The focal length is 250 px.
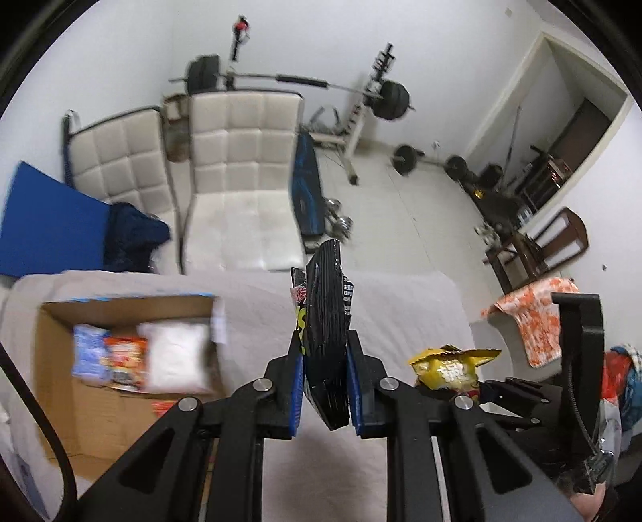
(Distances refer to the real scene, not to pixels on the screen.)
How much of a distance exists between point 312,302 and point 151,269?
80.4cm

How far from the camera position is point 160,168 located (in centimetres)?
66.2

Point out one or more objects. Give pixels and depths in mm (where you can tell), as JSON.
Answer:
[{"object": "black snack bag", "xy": [326, 321], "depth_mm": 102}, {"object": "blue mat", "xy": [44, 225]}, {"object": "white-covered table", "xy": [401, 305], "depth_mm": 485}, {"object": "open cardboard box", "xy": [100, 402]}, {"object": "white soft pack", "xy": [177, 361], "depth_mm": 280}]

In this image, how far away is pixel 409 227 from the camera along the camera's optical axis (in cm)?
174.9

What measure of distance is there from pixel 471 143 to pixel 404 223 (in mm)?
1638

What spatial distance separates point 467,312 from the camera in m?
1.494

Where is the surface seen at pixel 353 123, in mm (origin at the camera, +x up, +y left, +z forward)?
(1197, -254, 1713)

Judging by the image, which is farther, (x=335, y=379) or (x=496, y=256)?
(x=496, y=256)

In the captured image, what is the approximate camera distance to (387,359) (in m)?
0.423

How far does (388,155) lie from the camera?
2.255m

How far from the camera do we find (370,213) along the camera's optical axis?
1.708 metres

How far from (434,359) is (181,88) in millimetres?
2021

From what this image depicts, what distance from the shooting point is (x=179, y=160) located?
59.82 inches

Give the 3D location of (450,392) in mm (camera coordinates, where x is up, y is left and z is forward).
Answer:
(-95, -101, 158)

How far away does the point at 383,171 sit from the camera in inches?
81.04

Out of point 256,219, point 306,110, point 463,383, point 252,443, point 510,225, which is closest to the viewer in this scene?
point 252,443

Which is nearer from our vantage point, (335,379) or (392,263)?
(335,379)

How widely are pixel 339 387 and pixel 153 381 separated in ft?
1.052
